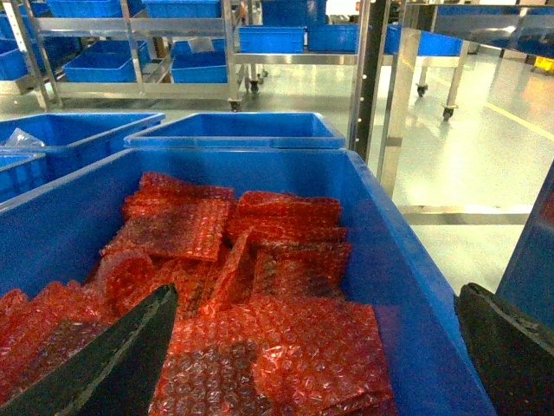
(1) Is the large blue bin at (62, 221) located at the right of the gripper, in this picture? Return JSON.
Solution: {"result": false}
